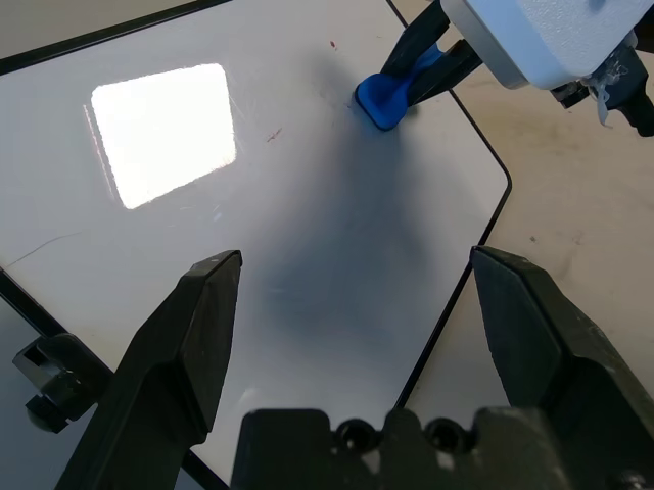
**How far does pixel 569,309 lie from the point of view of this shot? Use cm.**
~8.5 centimetres

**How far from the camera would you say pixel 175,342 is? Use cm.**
~7.6 centimetres

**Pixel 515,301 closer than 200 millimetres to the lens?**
yes

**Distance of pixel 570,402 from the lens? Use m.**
~0.077 metres

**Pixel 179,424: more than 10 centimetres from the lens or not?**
no

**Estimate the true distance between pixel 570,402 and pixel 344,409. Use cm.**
~11.3 centimetres

